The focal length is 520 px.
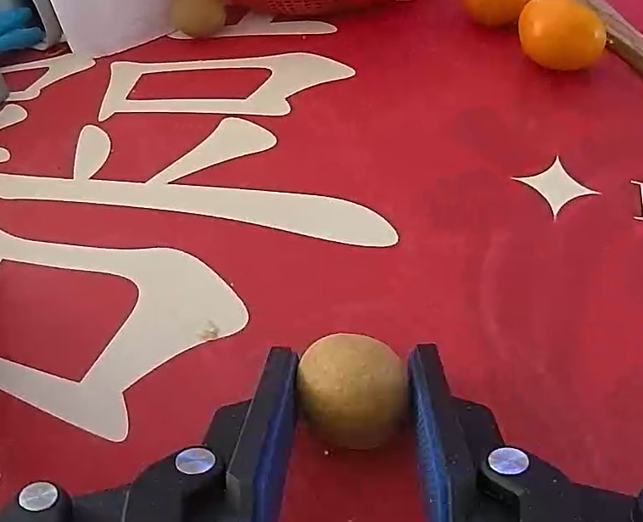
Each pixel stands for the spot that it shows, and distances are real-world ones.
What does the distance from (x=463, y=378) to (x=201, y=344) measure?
72 mm

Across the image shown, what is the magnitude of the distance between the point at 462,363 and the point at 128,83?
20.4 cm

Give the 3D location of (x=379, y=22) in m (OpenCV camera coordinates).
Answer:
(0.028, -0.117, 0.238)

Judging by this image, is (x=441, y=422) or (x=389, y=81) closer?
(x=441, y=422)

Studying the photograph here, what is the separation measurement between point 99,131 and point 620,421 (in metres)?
0.225

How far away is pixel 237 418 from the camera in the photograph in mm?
97

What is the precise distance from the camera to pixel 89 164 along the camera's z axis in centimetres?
20.2

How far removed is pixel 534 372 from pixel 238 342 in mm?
80

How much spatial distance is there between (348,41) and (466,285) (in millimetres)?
143

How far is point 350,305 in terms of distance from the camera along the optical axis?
0.481ft

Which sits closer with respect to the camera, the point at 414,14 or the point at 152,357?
the point at 152,357

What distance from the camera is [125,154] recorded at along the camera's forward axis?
20.2 cm

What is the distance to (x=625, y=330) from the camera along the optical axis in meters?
0.127

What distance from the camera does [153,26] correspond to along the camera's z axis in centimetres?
25.4

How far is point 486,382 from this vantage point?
0.127 m

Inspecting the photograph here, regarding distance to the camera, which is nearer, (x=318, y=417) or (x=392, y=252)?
(x=318, y=417)

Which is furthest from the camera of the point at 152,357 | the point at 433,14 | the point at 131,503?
the point at 433,14

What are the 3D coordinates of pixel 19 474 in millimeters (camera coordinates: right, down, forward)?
(-89, 63, 126)

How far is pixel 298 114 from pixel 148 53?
112 mm

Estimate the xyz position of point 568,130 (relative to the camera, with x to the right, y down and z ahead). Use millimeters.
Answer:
(93, -48, 177)

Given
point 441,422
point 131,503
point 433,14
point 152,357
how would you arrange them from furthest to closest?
point 433,14 > point 152,357 > point 441,422 > point 131,503

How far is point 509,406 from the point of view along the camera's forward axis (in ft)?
0.399

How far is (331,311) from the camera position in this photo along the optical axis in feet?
0.479
